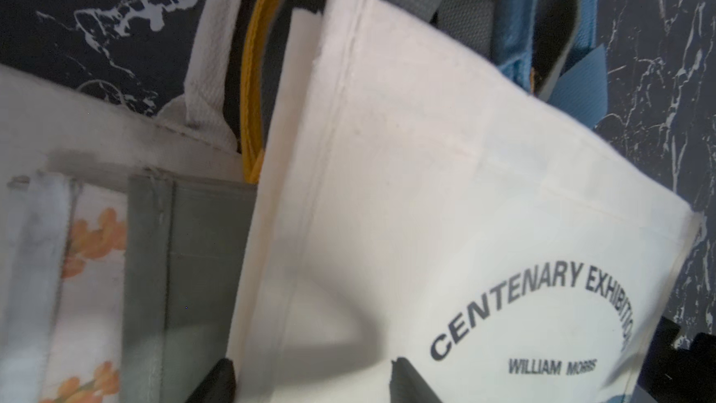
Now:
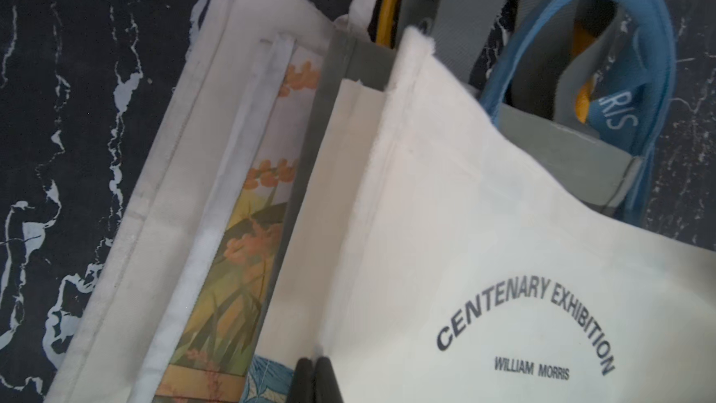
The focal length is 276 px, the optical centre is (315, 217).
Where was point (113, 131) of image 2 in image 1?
out of view
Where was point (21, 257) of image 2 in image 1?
out of view
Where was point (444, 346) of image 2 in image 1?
moved
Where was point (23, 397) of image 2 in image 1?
out of view
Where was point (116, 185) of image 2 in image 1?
out of view
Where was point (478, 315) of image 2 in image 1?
moved
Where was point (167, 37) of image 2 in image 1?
out of view
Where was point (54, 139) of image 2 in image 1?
out of view
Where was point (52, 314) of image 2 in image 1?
out of view
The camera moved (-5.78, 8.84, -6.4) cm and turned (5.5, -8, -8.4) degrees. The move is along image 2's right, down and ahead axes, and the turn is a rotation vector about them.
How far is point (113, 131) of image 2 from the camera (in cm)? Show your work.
In image 1: out of view, so can't triangulate
Depth ≈ 18.9 cm
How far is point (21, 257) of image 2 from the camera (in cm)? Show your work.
In image 1: out of view, so can't triangulate
Depth ≈ 18.4 cm
